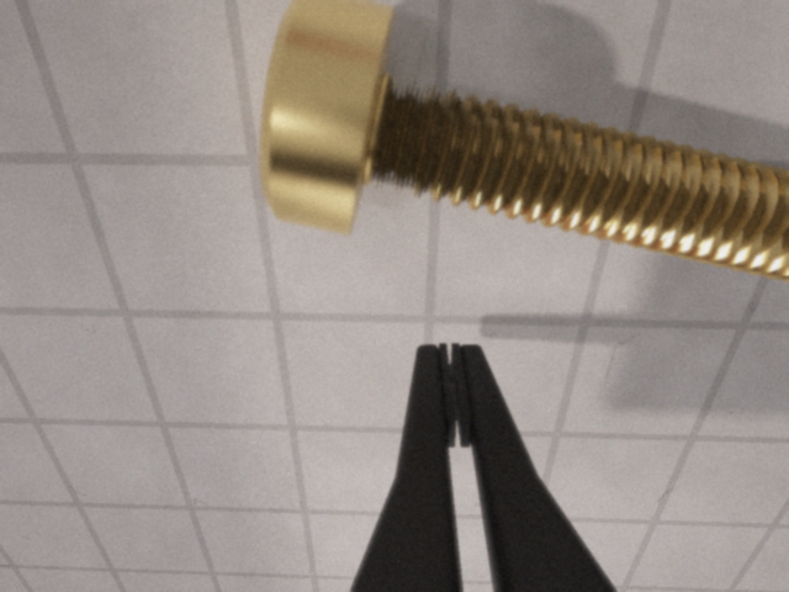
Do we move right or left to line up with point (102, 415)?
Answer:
left
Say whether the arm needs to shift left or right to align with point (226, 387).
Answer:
left
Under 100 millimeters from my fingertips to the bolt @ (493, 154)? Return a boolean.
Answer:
True
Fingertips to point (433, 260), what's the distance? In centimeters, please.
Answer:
2.3
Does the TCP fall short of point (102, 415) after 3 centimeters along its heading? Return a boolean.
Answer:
False
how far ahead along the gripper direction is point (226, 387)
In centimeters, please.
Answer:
1.3
